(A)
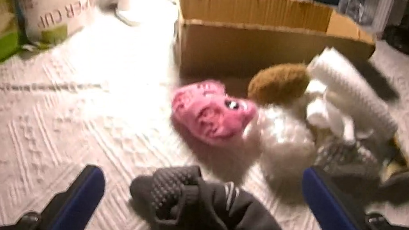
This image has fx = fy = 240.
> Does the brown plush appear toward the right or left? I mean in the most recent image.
right
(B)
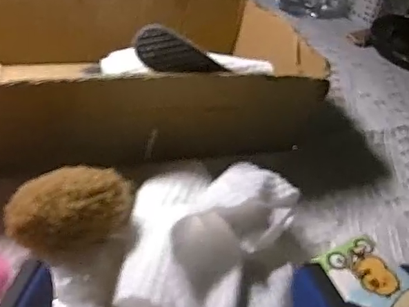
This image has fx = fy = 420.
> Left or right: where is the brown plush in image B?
left
